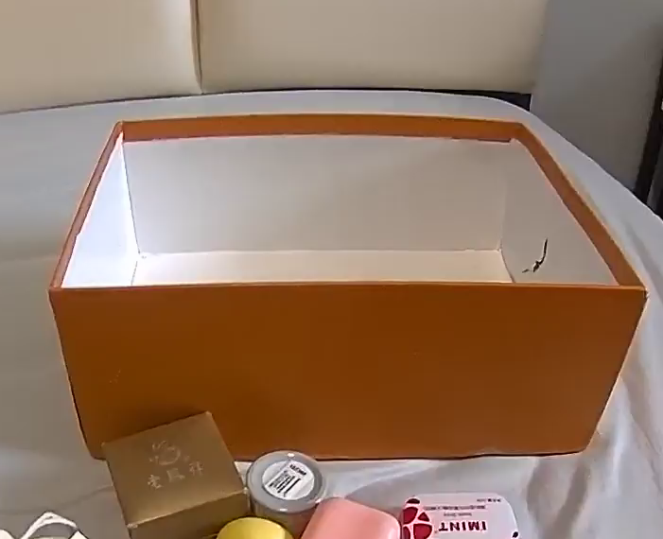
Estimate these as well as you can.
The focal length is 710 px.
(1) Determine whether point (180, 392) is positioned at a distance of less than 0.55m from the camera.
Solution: Yes
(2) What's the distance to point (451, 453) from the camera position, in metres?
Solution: Around 0.386m.
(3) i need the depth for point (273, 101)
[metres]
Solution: Somewhere near 0.841m.
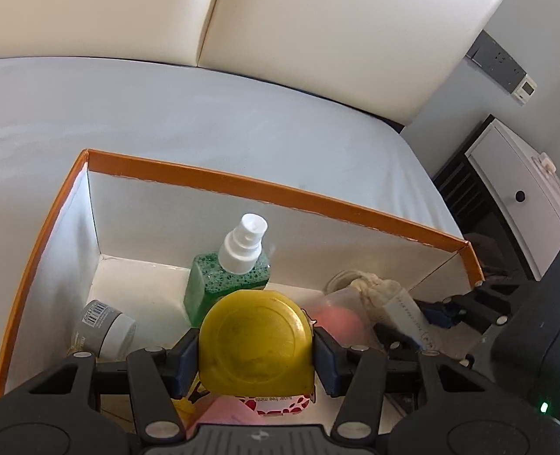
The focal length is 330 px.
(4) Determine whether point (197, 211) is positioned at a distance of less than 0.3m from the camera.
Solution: Yes
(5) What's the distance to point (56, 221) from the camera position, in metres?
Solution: Around 0.152m.
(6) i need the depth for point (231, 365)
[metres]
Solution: Somewhere near 0.120m.
